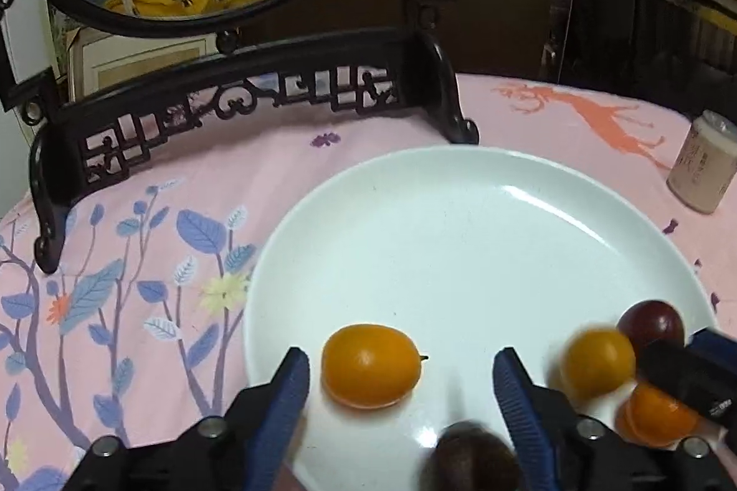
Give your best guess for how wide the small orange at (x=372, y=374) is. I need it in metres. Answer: 0.04 m.
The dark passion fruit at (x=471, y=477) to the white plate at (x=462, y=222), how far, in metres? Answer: 0.16 m.
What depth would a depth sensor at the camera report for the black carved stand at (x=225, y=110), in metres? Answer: 0.29 m.
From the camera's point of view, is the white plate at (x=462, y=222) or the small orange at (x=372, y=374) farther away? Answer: The white plate.
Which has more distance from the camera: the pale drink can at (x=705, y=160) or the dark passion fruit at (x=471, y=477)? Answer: The pale drink can.
